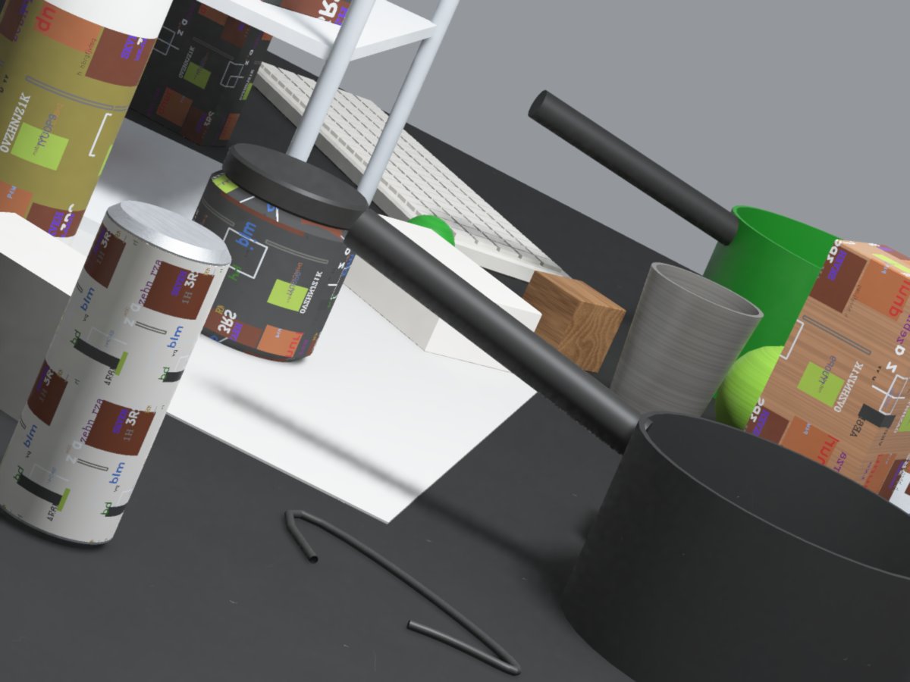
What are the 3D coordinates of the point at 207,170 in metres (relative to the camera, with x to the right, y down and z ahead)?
(-0.167, -0.115, 1.842)

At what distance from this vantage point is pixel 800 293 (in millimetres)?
1857

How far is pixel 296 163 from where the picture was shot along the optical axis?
1518mm

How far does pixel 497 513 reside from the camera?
1400mm

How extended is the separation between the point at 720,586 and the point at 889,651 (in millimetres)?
86

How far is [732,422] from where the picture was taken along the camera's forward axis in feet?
5.671

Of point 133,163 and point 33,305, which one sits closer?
point 33,305

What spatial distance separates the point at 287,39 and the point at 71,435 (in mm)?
510

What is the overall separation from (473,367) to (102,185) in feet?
0.827

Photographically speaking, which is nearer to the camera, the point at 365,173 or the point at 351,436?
the point at 351,436

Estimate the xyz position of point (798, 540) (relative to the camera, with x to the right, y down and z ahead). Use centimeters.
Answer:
(15.2, 8.8, 120.7)

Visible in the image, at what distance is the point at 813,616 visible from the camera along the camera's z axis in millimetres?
1216

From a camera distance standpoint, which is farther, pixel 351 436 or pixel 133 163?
pixel 133 163

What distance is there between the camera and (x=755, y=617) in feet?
3.993

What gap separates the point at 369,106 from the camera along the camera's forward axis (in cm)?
232.7

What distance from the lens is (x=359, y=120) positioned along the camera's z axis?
2.241m

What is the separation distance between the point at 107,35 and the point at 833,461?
1.477 feet
